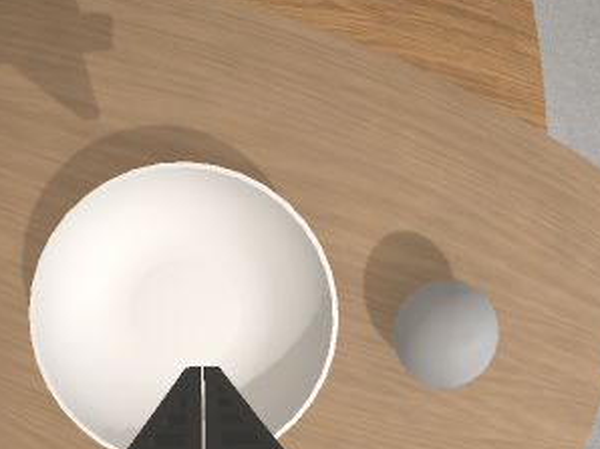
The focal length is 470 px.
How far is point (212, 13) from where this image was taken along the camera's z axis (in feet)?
0.994

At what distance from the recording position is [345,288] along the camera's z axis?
0.989 ft

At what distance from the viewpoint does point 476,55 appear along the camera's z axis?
0.340 metres

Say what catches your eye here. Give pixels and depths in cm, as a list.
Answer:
- ball [445, 333]: 24.6 cm
- bowl [182, 298]: 27.8 cm

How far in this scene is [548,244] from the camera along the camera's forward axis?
33.6 centimetres

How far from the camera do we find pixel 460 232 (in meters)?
0.321

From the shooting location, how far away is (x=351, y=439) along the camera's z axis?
0.964ft

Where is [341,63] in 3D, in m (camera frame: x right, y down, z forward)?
(0.032, -0.113, 0.316)

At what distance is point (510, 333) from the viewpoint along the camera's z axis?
32.3cm

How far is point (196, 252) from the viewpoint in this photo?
11.09 inches
